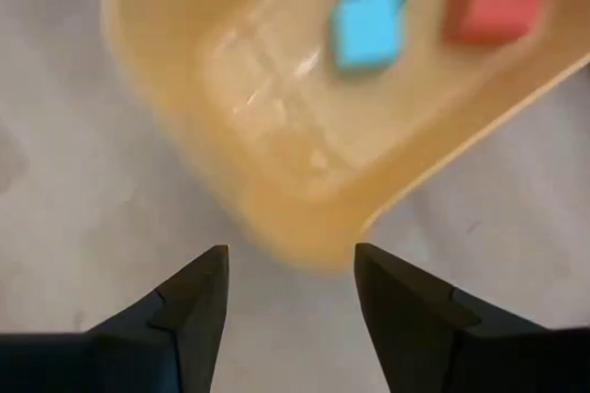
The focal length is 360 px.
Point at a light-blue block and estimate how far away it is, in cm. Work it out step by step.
Position in the image: (368, 39)
Edge pixels: (335, 35), (401, 32)
Apparent size = sqrt((401 - 335)**2 + (35 - 32)**2) = 66 px
Real size ~ 3.2 cm
Depth = focal length * real size / apparent size = 360 * 3.2 / 66 = 17.5 cm
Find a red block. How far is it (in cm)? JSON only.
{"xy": [487, 22], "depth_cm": 16.6}
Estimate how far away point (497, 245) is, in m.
0.207
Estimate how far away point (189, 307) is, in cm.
6.9
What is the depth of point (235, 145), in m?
0.202
